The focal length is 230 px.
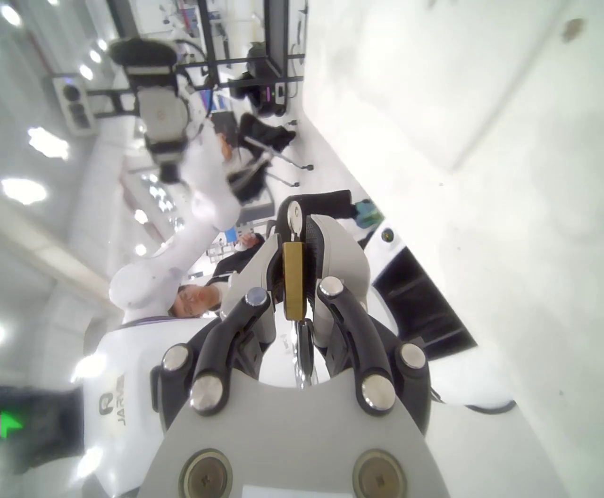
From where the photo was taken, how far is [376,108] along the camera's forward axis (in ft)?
0.969

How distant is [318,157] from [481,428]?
1993 millimetres

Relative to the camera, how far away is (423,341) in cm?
76.2

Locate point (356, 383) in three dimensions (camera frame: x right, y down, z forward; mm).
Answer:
(15, 38, 58)

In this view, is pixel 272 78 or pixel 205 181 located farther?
pixel 272 78

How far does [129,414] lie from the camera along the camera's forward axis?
0.315 m

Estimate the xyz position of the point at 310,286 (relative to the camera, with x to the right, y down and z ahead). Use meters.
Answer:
(0.006, 0.021, 0.103)

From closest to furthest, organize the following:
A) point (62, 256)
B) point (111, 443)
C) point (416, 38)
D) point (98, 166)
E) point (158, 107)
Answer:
point (416, 38)
point (158, 107)
point (111, 443)
point (62, 256)
point (98, 166)

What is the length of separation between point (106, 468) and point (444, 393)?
83.7 cm

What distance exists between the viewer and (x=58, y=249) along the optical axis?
3.192 metres

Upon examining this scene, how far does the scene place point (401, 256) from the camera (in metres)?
0.713

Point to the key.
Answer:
(295, 218)

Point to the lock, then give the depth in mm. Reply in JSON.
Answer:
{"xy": [293, 282], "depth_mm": 95}

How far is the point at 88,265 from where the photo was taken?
3.496 metres

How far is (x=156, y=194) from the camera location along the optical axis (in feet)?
14.797

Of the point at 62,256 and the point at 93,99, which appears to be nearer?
the point at 93,99

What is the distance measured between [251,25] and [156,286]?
11.663 ft

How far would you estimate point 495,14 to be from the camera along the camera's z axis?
0.466 feet

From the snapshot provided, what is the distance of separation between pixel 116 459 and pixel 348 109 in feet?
2.106
